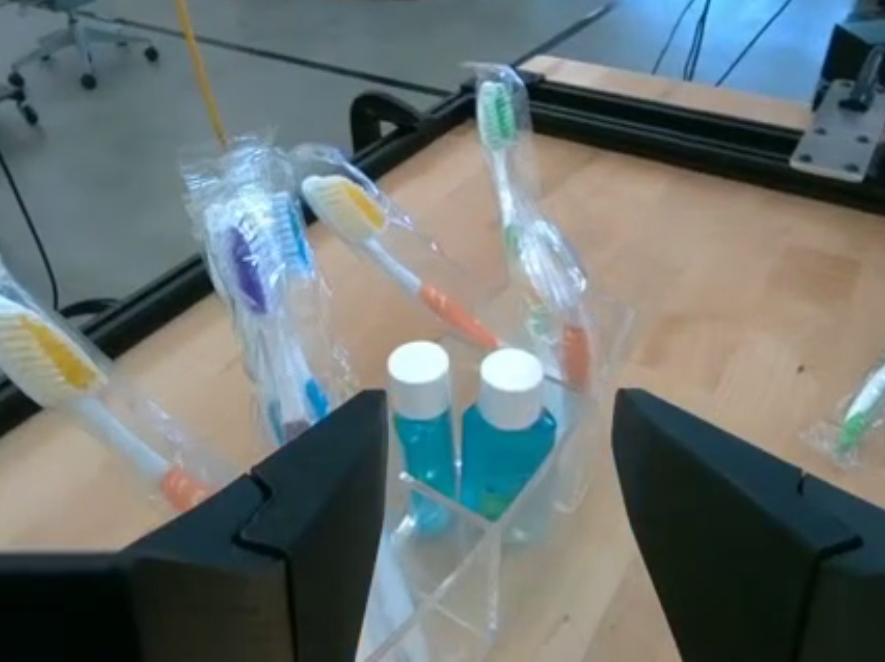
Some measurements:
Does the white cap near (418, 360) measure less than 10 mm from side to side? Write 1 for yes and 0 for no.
0
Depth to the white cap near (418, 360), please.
243 mm
